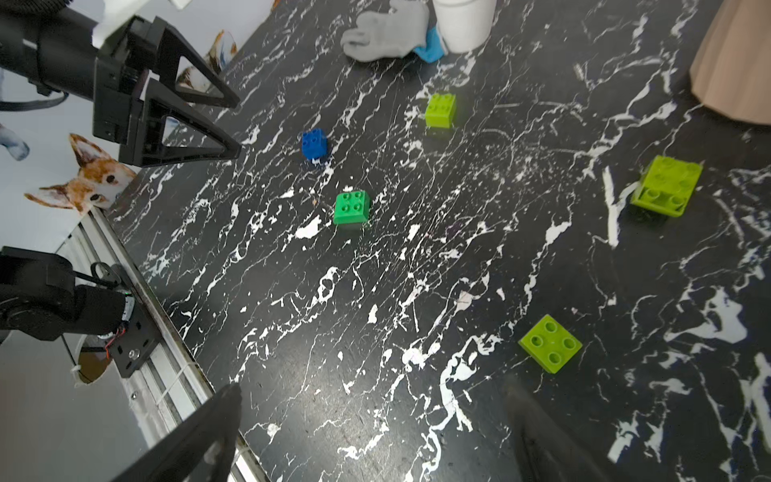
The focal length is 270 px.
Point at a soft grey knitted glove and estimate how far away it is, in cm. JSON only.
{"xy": [388, 35], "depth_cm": 42.1}
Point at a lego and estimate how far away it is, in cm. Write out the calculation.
Pixel: (352, 207)
Opposite edges: (332, 209), (370, 206)
Size in the image = sqrt((370 - 332)^2 + (209 - 206)^2) = 38 px
True size: about 5.0 cm
Distance from the camera = focal length * true size / size in the image = 270 * 5.0 / 38 = 35.5 cm
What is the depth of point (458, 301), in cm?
27.8
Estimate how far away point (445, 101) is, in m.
0.349
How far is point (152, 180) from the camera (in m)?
0.557
